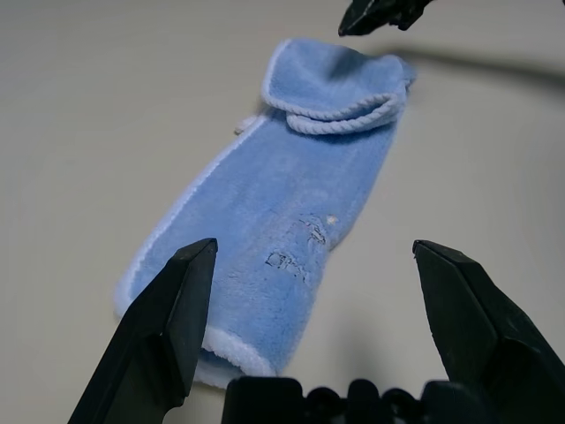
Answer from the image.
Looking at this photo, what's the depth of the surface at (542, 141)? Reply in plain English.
The estimated depth of the surface at (542, 141) from the camera is 26 cm.
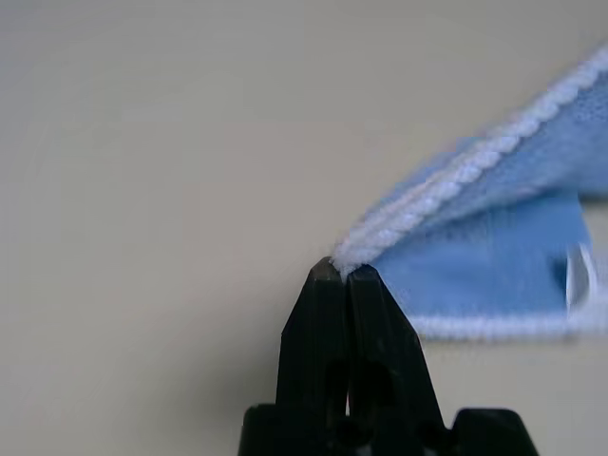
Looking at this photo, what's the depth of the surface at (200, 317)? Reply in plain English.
The estimated depth of the surface at (200, 317) from the camera is 19 cm.
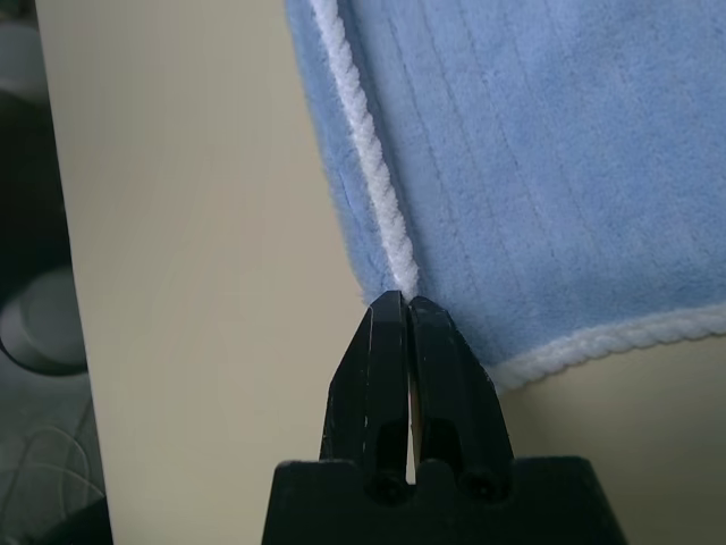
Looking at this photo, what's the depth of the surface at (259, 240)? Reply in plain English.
The estimated depth of the surface at (259, 240) from the camera is 17 cm.
